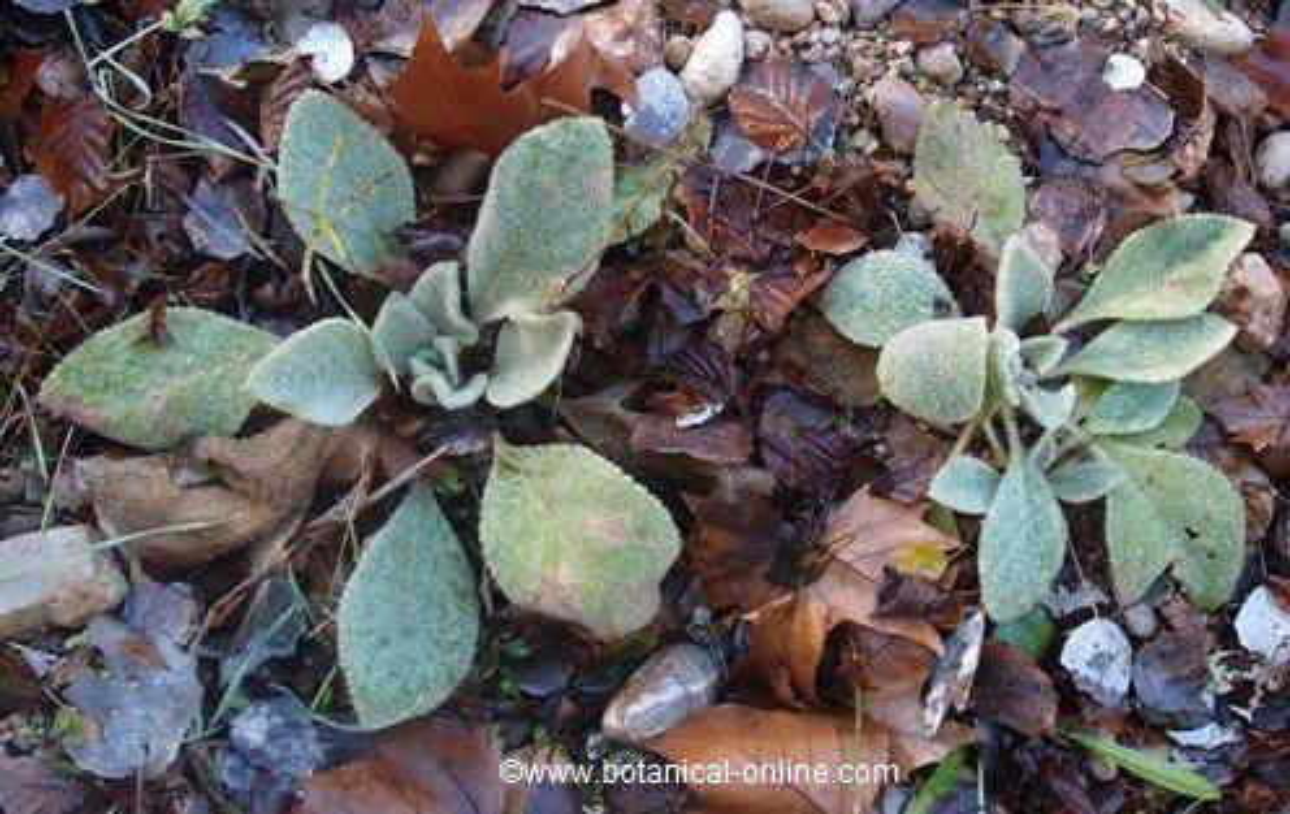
- Distance, the small stone near (661, 693) to the gray stone near (716, 61)?
A) 242 millimetres
B) 444 millimetres
- A)
- How far is the fuzzy gray-green leaf near (409, 617) located from the dry brown leaf near (214, 503)?
A) 55 millimetres
B) 87 millimetres
- B)
- Depth estimate for the mullein plant near (1057, 388), please.
A) 4180 millimetres
B) 953 millimetres
C) 1996 millimetres
- B)
- What's the depth to the dry brown leaf near (214, 503)?
A) 918 millimetres
B) 418 millimetres
- A)
- From where this photo was taken, how far away is the fuzzy gray-green leaf near (409, 617)?
A) 899 millimetres
B) 512 millimetres
- A)
